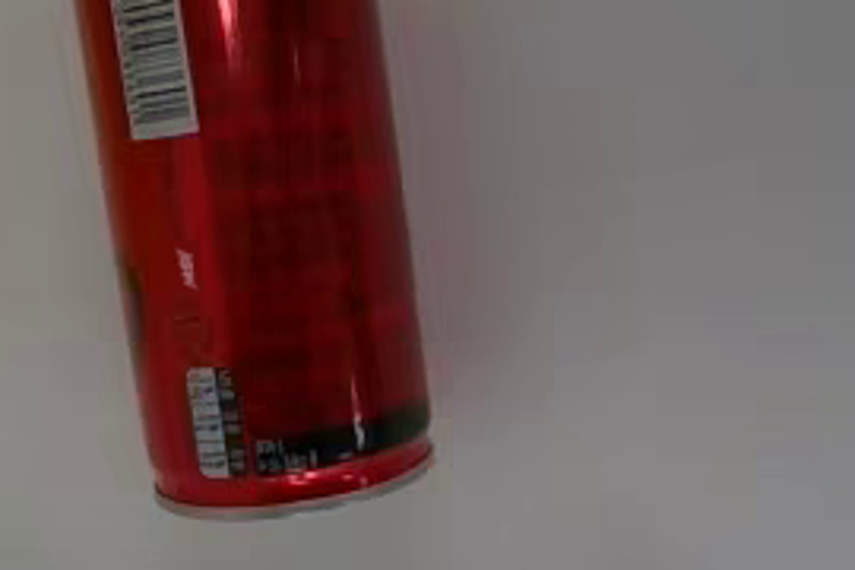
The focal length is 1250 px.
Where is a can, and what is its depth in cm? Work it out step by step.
Position in the image: (251, 197)
Opposite edges: (107, 207), (401, 165)
Apparent size = √((401 - 107)² + (207 - 165)²) = 297 px
Real size ≈ 5.1 cm
Distance from the camera = focal length · real size / apparent size = 1250 · 5.1 / 297 = 21.5 cm
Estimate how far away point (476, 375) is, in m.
0.244
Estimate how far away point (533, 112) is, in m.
0.232
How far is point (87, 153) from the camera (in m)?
0.261
